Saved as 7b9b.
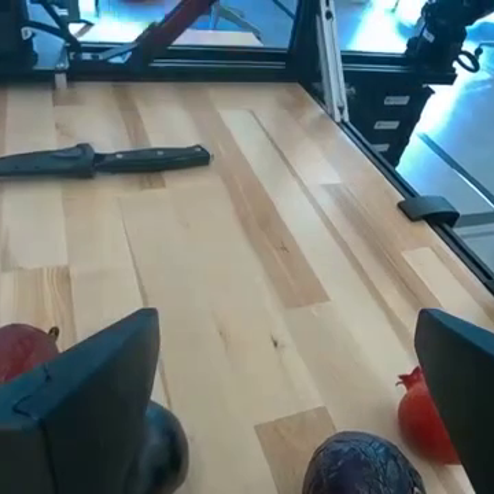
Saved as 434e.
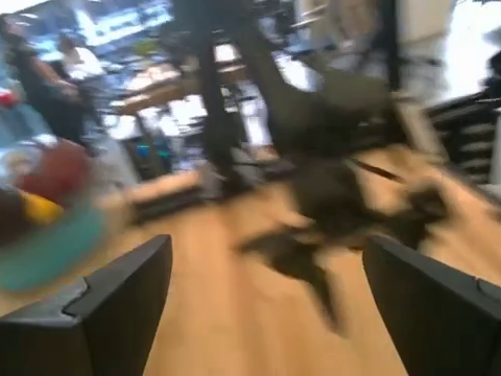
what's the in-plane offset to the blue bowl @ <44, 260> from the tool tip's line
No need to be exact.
22 cm left, then 13 cm down.
